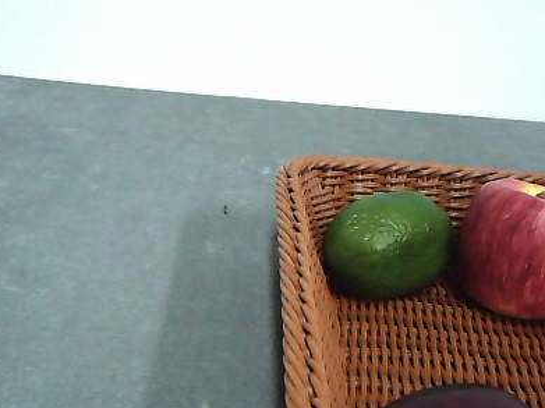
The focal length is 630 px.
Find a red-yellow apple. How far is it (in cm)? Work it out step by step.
Location: (530, 245)
Opposite edges: (515, 317), (544, 186)
Size in the image = √((544 − 515)² + (317 − 186)²) = 134 px
True size ≈ 7.0 cm
Distance from the camera = focal length × true size ÷ size in the image = 630 × 7.0 ÷ 134 = 32.9 cm
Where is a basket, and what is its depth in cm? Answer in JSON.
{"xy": [357, 354], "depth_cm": 31.9}
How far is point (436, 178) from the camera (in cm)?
39.7
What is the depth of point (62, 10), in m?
0.683
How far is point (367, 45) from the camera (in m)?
0.687
